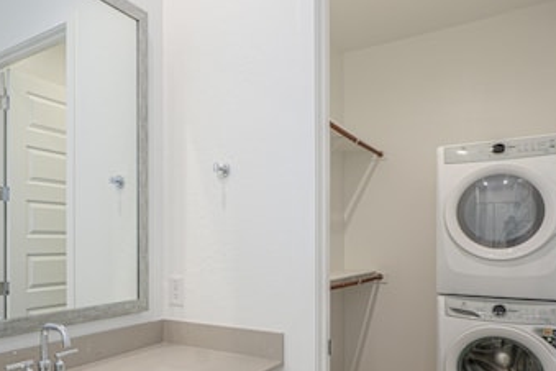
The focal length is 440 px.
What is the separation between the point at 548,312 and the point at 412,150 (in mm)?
1550

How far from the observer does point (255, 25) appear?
67.1 inches

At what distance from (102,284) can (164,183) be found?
51cm

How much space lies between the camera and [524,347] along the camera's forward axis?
2529mm

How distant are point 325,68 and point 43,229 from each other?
112cm

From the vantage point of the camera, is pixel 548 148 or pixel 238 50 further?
pixel 548 148

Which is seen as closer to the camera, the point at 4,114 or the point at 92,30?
the point at 4,114

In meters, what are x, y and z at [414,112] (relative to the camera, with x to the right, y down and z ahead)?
(1.02, -0.54, 3.70)

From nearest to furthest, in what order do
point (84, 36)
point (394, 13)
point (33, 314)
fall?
point (33, 314) → point (84, 36) → point (394, 13)

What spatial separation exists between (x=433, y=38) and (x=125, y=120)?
2.79m

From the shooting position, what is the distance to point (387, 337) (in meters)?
3.56

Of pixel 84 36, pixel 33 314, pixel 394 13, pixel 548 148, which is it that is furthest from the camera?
pixel 394 13

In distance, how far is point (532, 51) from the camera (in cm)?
340

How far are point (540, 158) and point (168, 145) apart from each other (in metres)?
2.05

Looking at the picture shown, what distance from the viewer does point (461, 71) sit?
142 inches

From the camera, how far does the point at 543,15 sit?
11.1ft

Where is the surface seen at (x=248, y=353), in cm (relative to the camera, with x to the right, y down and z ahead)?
(-11, 62, 155)

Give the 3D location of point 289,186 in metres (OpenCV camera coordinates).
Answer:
(0.03, 0.01, 1.56)

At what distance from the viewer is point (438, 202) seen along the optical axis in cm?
286

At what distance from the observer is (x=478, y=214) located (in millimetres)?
2797

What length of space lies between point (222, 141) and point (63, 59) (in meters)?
0.63

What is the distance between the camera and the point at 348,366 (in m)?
3.67

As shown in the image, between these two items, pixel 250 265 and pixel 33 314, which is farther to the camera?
pixel 250 265
